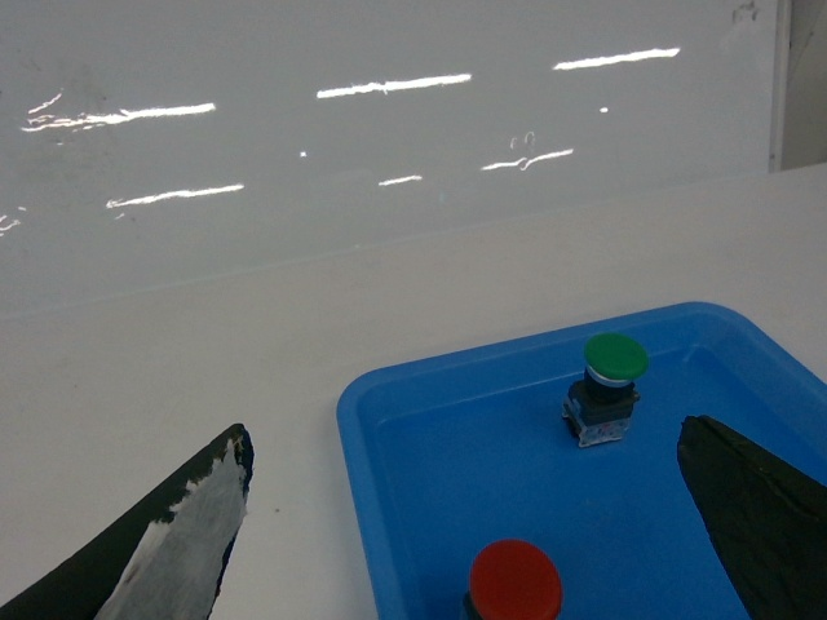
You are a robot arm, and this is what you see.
Q: With the camera turning rightward, would whatever is at the centre of the current view leave the shot later or earlier than the green button at pixel 615,355?
A: earlier
Q: Measuring distance in pixels from the image's bottom edge, which of the green button at pixel 615,355 or the red button at pixel 514,580 is closer?
A: the red button
